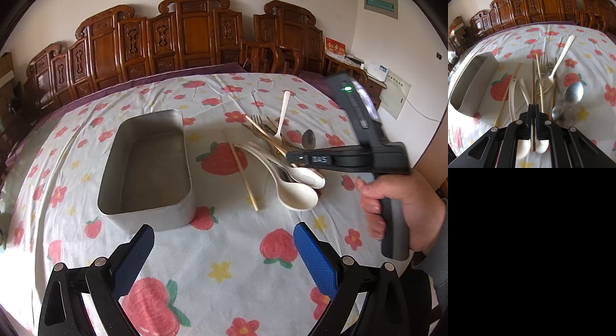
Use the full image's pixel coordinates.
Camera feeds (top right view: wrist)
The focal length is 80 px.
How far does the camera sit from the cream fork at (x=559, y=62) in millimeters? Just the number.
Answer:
148
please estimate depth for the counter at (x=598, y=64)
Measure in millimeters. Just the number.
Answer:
165
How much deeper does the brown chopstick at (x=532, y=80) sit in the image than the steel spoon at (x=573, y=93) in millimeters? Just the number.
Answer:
63
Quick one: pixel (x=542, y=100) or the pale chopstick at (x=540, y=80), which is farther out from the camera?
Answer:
pale chopstick at (x=540, y=80)
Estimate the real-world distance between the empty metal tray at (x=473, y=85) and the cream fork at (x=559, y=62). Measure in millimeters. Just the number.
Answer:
206
